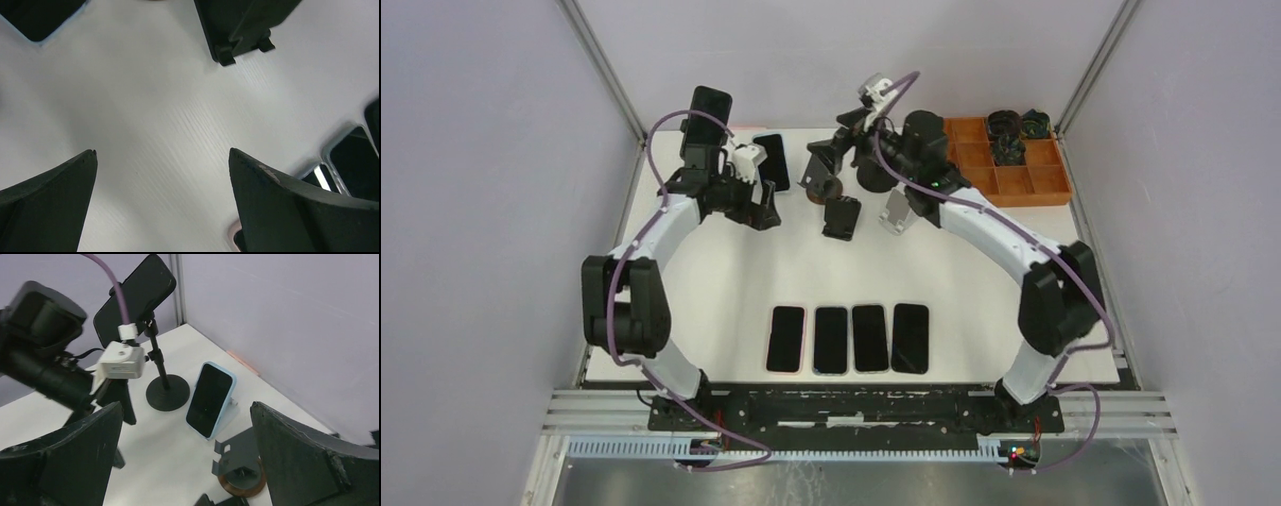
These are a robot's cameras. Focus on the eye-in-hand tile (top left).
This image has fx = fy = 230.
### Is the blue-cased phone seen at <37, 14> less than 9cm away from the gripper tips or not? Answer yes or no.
no

